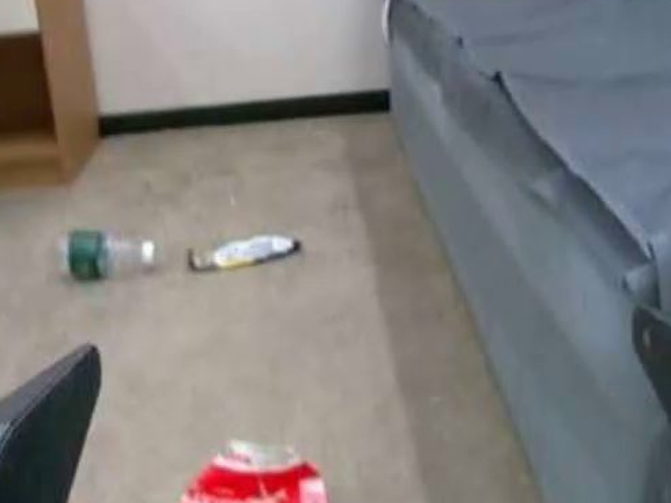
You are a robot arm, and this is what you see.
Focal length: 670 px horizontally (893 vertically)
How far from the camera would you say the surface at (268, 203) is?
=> approximately 141 cm
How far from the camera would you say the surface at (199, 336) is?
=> approximately 100 cm
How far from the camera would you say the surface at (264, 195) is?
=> approximately 144 cm
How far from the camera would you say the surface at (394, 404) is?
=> approximately 85 cm
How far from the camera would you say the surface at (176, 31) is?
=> approximately 180 cm
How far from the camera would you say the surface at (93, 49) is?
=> approximately 179 cm
